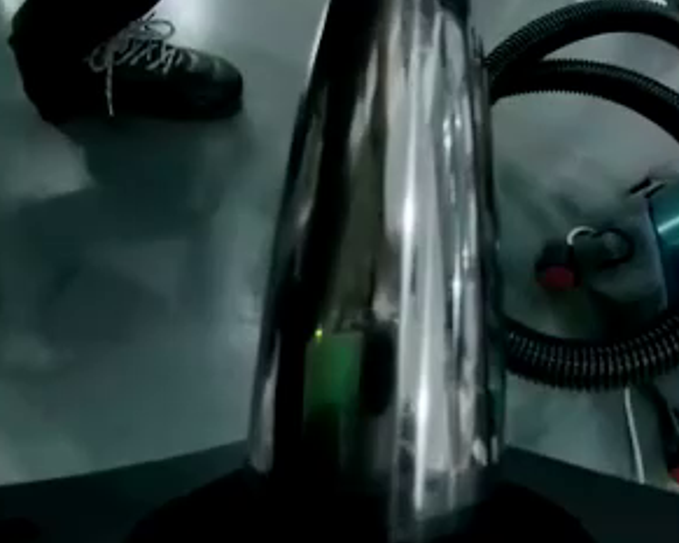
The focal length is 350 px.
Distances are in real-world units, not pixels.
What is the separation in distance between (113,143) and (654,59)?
1564mm

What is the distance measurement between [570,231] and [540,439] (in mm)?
282

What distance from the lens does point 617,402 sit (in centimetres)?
34.9

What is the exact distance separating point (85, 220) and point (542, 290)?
0.511 m

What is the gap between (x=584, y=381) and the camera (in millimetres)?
207

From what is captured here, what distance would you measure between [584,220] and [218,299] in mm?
496

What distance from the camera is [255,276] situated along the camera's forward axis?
0.332m

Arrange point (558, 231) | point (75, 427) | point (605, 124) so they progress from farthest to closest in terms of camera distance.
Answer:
point (605, 124) > point (558, 231) > point (75, 427)

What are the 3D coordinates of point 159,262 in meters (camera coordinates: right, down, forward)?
(-0.170, -0.008, 0.320)

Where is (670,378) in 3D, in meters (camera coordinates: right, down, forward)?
(0.360, 0.123, 0.288)

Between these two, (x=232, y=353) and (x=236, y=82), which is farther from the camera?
(x=236, y=82)

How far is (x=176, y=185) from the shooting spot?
35.0cm

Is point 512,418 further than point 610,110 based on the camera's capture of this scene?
No

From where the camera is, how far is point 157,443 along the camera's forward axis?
265mm

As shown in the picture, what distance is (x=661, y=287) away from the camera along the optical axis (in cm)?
28.7

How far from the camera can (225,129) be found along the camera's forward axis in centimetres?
38.5

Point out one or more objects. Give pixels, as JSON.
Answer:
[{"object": "chrome tube", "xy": [390, 210]}]

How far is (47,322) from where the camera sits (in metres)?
0.279
